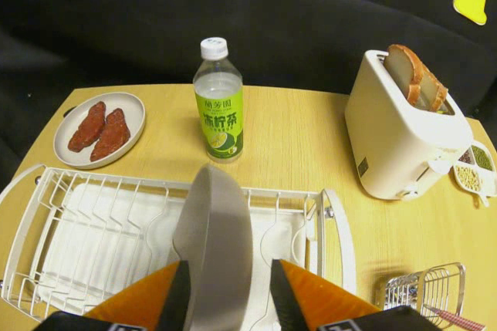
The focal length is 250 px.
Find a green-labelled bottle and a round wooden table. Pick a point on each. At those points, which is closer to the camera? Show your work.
Green-labelled bottle: pixel (218, 108), depth ~ 29.7 cm
Round wooden table: pixel (302, 138), depth ~ 42.0 cm
Depths: 29.7 < 42.0
Answer: green-labelled bottle
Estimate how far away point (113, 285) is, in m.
0.27
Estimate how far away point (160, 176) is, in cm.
38.6
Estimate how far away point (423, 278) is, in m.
0.18
